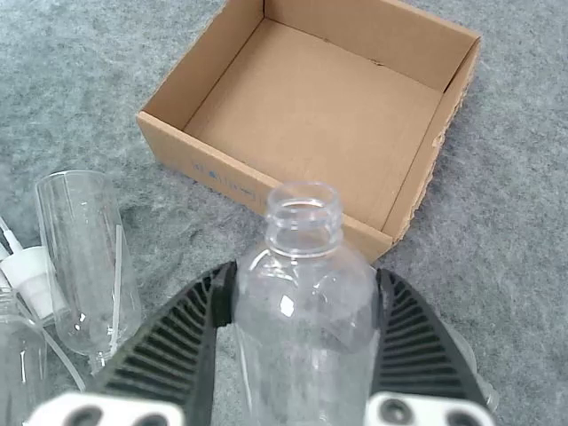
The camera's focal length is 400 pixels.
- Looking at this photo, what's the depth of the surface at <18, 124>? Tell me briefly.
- 28.7 centimetres from the camera.
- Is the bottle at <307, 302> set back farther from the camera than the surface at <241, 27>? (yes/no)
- No
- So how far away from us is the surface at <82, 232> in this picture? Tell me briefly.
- That's 24.6 centimetres.
